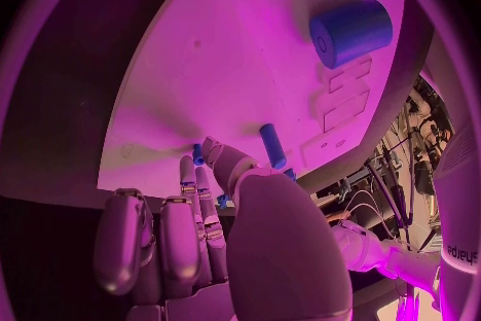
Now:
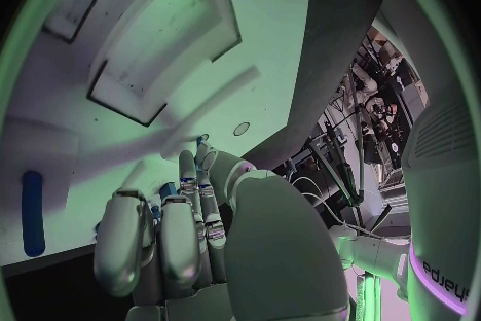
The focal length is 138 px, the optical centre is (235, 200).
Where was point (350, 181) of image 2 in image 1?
[402, 203]
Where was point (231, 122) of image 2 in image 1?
[337, 140]
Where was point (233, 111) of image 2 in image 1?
[341, 134]
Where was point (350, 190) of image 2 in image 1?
[402, 212]
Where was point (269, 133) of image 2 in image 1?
[348, 150]
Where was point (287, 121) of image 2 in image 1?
[359, 143]
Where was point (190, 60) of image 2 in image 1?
[347, 113]
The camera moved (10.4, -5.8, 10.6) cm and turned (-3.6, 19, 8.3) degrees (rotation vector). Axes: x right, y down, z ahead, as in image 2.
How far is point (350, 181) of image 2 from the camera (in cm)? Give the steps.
Match in image 1: (402, 203)
Lens distortion: too large to triangulate
Depth ≈ 55.6 cm
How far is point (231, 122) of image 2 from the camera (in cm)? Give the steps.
Match in image 1: (337, 140)
Lens distortion: too large to triangulate
Depth ≈ 14.5 cm
